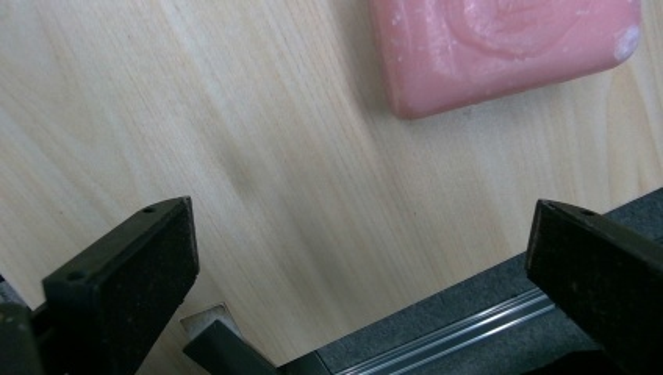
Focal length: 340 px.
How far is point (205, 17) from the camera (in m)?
0.118
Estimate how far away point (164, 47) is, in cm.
11.9
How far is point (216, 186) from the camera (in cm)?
13.4
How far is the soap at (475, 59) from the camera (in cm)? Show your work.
Physical size ≈ 7.4 cm
Edges: (383, 59), (624, 59)
Size in the image = 624 - 383 = 241 px
Depth = focal length · physical size / size in the image = 340 · 7.4 / 241 = 10.4 cm
